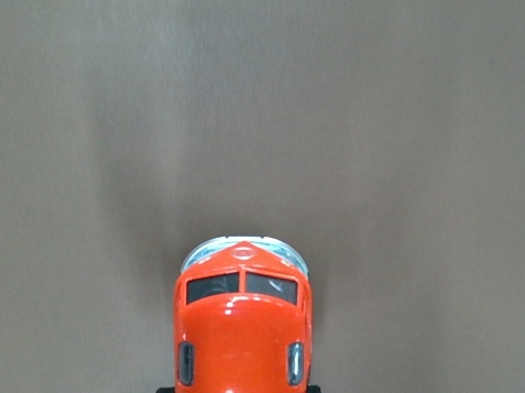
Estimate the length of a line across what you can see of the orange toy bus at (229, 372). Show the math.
Actual size ≈ 4.3 cm
Edges: (175, 372), (308, 372)
Size in the image = 308 - 175 = 133 px
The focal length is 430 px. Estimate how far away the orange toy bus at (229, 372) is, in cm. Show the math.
Distance = focal length * actual size / size in the image = 430 * 4.3 / 133 = 13.9 cm
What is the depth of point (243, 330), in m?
0.131
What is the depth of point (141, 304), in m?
0.171
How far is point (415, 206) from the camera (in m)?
0.172
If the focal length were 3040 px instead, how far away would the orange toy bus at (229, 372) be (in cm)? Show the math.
Distance = focal length * actual size / size in the image = 3040 * 4.3 / 133 = 98.3 cm
